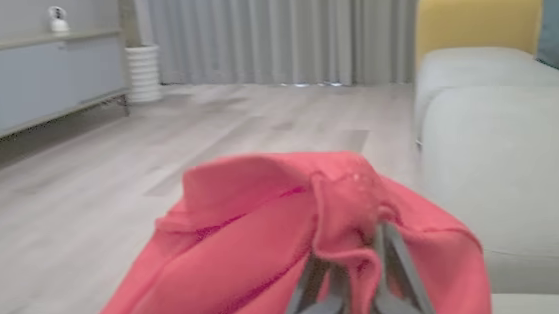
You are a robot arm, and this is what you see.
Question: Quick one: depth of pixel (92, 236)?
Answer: 1.5 metres

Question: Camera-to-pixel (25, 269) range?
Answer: 1.4 metres

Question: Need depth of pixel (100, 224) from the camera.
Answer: 1.6 metres

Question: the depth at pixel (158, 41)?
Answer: 4.2 metres

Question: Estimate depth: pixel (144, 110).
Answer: 3.3 metres

